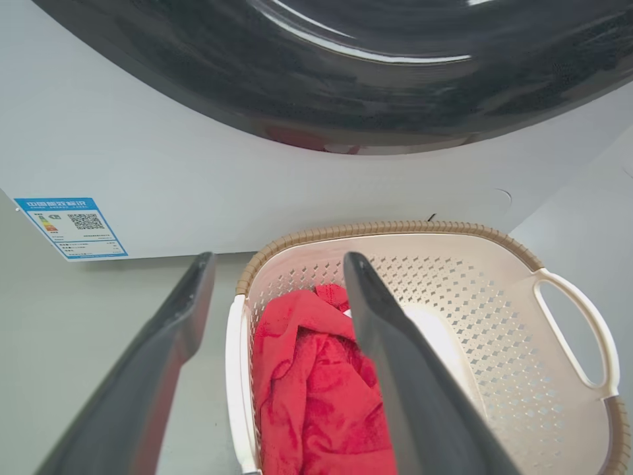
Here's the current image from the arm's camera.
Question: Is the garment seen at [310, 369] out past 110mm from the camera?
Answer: Yes.

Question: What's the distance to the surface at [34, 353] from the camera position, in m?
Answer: That's 0.302m.

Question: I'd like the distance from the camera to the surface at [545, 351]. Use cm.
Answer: 31.1cm.

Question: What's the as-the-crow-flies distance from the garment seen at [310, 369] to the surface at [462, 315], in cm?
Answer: Somewhere around 22.2cm.

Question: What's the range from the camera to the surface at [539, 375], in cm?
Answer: Looks like 31.2cm.

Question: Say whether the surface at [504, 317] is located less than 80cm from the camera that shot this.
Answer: Yes.

